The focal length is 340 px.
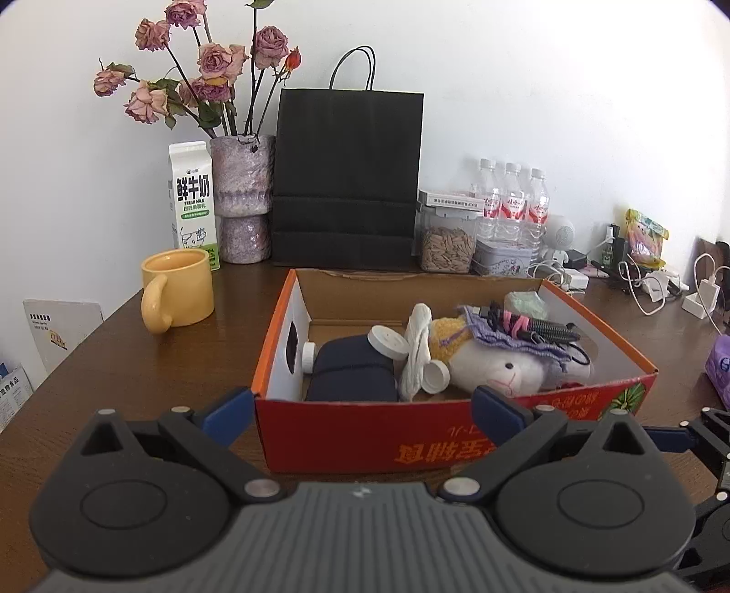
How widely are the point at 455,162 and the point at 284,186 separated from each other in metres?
0.348

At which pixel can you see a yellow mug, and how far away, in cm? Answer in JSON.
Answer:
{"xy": [178, 290], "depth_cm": 36.0}

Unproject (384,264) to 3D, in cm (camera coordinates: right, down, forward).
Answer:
(3.8, -7.2, 60.8)

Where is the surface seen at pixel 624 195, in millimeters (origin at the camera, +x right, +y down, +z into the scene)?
(688, -288, 666)

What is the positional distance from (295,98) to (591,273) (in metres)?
0.743

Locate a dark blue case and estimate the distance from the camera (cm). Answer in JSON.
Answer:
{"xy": [351, 377], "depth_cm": 25.8}

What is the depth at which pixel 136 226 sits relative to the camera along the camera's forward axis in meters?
0.657

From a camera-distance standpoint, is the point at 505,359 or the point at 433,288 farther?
the point at 433,288

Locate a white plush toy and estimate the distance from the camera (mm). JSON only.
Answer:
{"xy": [497, 365], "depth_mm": 244}

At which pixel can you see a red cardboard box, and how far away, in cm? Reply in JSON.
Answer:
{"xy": [347, 434], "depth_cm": 19.0}

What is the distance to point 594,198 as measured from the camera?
0.671 m

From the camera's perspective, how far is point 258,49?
0.386 meters

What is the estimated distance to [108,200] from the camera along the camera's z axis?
62.3 cm

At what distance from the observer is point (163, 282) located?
0.338 m

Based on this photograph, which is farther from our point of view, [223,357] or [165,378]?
[223,357]

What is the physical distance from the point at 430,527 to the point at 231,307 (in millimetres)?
439

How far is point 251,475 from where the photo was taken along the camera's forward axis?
61 mm

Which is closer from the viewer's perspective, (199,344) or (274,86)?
(199,344)

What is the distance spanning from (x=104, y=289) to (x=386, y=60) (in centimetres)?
87.1

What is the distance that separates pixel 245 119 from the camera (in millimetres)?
533

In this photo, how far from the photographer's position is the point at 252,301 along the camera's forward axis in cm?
46.1

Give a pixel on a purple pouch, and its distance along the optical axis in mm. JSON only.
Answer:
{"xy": [516, 338], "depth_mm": 266}
